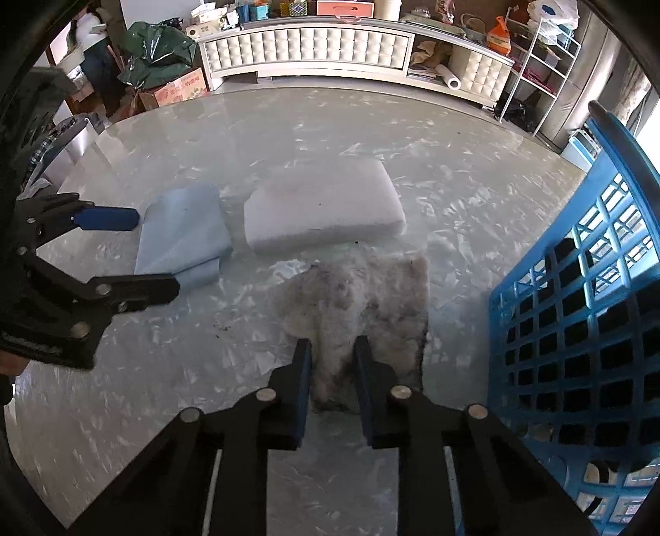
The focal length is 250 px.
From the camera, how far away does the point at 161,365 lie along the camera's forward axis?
12.0 centimetres

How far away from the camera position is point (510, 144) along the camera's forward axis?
0.225m

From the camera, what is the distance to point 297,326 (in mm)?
127

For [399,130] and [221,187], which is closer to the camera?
[221,187]

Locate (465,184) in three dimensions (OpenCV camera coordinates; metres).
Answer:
(0.114, -0.082, 0.184)

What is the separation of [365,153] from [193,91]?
142.5 centimetres

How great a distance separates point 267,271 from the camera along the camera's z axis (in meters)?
0.145

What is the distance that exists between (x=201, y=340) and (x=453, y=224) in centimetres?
18.2

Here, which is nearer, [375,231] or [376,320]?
[376,320]

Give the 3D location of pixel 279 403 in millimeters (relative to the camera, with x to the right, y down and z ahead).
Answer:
(-17, 40, 74)

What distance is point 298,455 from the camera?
4.14 inches

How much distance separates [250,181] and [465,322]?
0.179m

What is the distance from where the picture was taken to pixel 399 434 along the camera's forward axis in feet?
0.209

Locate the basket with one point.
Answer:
(577, 313)

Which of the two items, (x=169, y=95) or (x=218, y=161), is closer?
(x=218, y=161)

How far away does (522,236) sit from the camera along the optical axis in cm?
16.5

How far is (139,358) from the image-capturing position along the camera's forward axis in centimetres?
12.0

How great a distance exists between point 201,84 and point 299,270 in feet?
5.010
